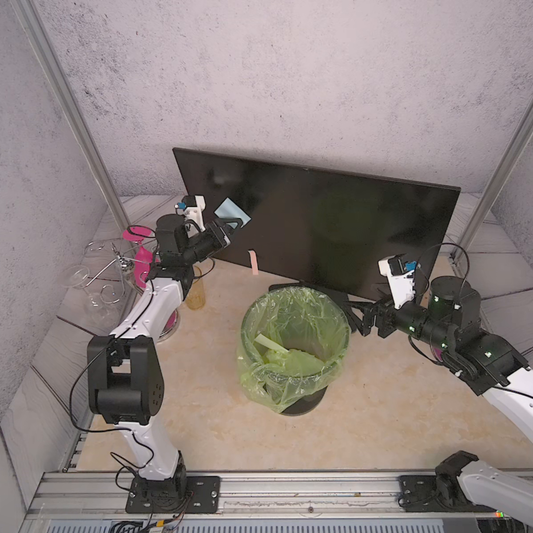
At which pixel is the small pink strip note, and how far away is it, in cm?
(254, 264), 93.1 cm
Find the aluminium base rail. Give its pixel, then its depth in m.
(212, 495), 0.742 m
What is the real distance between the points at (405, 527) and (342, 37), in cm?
108.2
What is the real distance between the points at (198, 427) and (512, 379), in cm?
69.8
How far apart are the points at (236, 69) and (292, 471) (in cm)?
96.7
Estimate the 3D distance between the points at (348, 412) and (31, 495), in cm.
75.1
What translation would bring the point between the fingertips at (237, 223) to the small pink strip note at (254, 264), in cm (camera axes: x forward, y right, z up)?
8.1, 3.7, -10.2
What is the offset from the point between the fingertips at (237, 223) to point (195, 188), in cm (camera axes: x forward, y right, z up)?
-0.5, -10.6, 8.6
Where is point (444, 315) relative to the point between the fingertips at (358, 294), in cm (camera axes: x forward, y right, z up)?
-17.7, 9.1, -2.5
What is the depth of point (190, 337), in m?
1.017
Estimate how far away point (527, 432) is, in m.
0.455
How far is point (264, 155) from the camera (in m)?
0.974
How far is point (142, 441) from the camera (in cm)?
55.3
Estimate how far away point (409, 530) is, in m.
0.707
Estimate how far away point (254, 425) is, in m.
0.850
